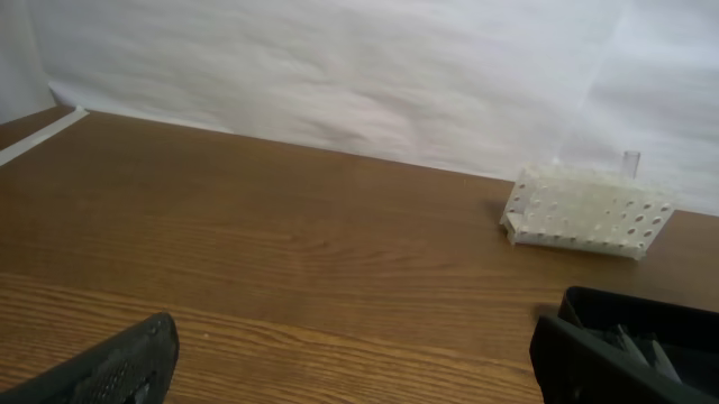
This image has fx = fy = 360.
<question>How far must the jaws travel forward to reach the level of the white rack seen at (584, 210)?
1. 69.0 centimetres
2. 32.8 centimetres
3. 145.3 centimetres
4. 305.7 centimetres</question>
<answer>2. 32.8 centimetres</answer>
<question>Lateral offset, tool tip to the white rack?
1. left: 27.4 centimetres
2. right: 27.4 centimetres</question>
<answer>2. right: 27.4 centimetres</answer>
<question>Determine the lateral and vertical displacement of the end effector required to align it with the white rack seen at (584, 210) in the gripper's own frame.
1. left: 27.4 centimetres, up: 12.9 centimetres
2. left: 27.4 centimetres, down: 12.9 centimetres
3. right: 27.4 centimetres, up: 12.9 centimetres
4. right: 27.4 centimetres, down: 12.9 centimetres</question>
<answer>4. right: 27.4 centimetres, down: 12.9 centimetres</answer>
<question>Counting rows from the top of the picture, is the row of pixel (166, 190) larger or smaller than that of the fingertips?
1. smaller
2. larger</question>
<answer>1. smaller</answer>
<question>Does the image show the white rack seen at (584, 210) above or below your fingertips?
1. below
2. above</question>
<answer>2. above</answer>
